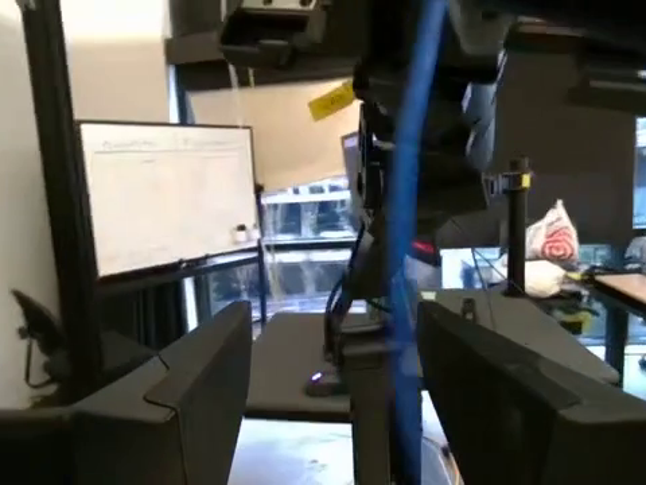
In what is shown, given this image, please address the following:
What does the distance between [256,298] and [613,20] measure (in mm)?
3364

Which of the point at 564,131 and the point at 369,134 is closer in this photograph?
the point at 369,134

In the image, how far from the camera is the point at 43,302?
2738 millimetres

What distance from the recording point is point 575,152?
3064mm

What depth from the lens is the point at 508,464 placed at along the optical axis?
71mm

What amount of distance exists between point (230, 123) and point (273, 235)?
0.93 m

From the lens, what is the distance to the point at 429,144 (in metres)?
0.23

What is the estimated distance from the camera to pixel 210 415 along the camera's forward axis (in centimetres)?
6.9

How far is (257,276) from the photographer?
338.8 centimetres

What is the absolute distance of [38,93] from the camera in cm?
50.1

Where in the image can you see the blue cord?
(404, 202)

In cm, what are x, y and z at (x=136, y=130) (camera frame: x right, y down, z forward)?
(-112.8, -68.0, 255.7)

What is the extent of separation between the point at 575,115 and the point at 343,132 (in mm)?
1573

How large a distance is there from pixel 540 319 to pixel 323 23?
1.10 metres

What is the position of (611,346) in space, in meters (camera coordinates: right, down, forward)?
(1.434, 0.520, 2.241)

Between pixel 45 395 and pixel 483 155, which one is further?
pixel 45 395

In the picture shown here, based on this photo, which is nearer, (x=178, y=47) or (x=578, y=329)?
(x=578, y=329)

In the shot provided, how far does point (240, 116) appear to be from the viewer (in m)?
3.33
